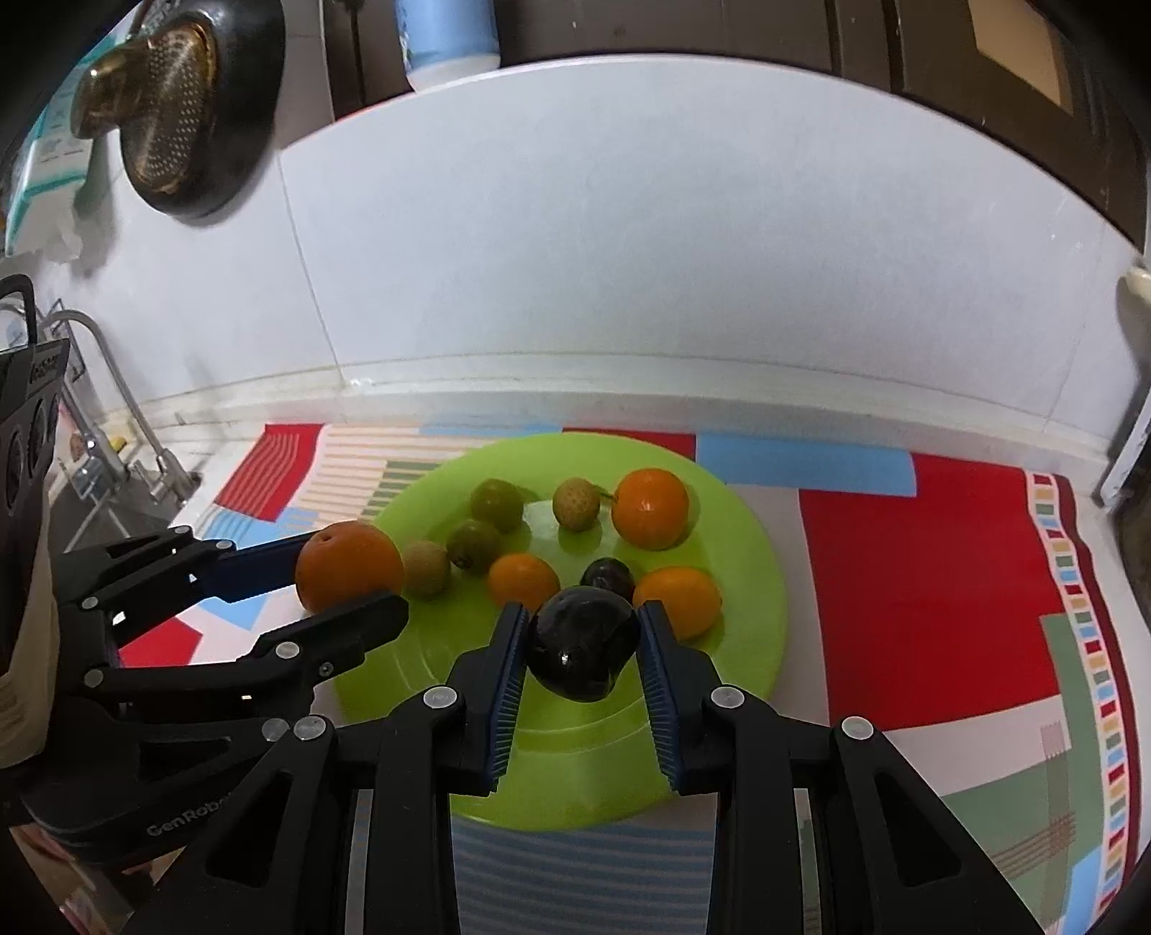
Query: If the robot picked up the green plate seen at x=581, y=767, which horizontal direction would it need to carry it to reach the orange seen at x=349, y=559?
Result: left
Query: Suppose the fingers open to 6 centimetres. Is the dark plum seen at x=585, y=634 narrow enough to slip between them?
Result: yes
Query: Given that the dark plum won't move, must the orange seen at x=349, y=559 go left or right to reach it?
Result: right
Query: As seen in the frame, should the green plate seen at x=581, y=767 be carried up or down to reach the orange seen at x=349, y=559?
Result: up
